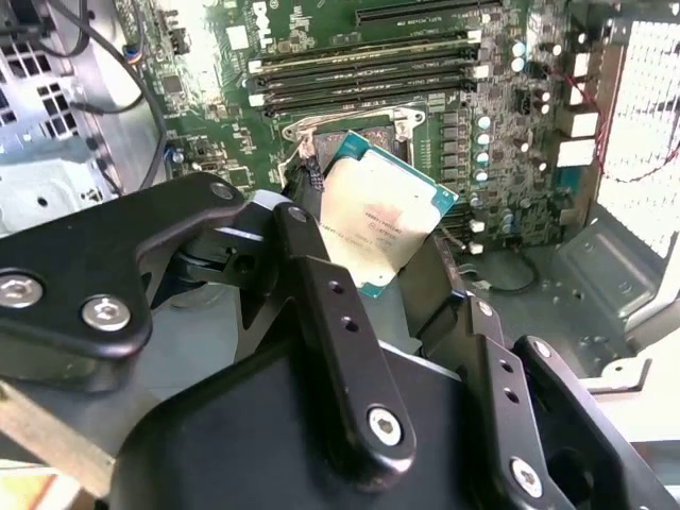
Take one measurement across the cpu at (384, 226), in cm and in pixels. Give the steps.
Physical span: about 4.1 cm
Opposite edges: (324, 190), (419, 248)
Span in pixels = sqrt((419 - 324)^2 + (248 - 190)^2) = 111 px
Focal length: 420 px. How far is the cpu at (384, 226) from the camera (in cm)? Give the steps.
Depth = focal length * physical span / span in pixels = 420 * 4.1 / 111 = 15.5 cm
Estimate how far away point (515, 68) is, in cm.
27.3
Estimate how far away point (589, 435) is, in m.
0.091
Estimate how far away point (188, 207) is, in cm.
9.7
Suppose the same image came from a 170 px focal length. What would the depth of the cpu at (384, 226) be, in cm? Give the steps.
Depth = focal length * physical span / span in pixels = 170 * 4.1 / 111 = 6.3 cm
